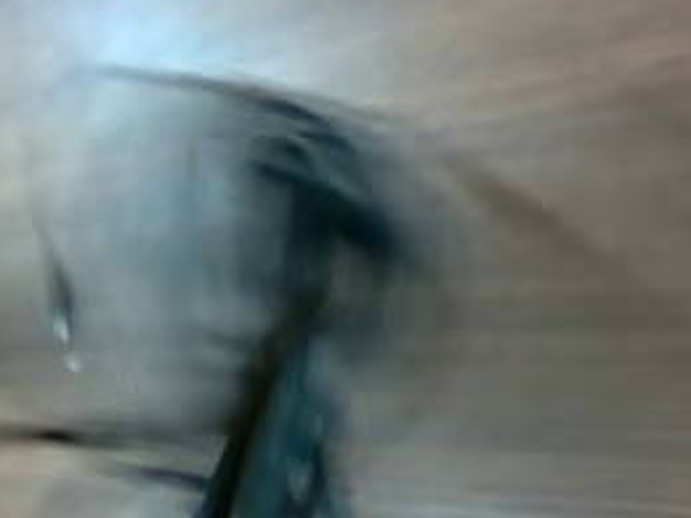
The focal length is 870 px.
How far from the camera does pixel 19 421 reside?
1.495 ft

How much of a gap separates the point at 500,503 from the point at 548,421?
0.039 m

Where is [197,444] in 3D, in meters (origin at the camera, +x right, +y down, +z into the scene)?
(-0.071, 0.089, 0.405)

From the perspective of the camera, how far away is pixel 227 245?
15.13 inches

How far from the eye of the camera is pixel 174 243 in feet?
1.300

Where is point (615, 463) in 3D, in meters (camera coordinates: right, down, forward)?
(0.094, 0.073, 0.327)

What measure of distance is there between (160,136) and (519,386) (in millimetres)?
190

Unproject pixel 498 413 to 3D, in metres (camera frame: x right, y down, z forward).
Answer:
(0.056, 0.059, 0.342)

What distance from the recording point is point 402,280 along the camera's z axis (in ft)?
1.154

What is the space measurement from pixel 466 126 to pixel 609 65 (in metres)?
0.052

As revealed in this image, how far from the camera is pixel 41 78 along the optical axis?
41.8 cm

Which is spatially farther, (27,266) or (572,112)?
(27,266)

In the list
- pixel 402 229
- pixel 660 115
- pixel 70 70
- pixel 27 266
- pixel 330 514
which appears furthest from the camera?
pixel 27 266

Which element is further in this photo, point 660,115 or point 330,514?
point 330,514

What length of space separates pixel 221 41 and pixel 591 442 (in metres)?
0.218

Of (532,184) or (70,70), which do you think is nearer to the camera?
(532,184)

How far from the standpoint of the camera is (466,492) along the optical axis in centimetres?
35.2

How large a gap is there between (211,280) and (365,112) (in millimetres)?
104

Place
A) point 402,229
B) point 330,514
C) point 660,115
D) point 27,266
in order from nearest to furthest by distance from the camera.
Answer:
point 660,115 → point 402,229 → point 330,514 → point 27,266

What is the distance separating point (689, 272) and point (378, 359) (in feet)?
0.386

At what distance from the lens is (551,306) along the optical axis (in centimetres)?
32.9

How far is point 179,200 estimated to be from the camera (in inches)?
15.43

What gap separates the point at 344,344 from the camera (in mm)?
366
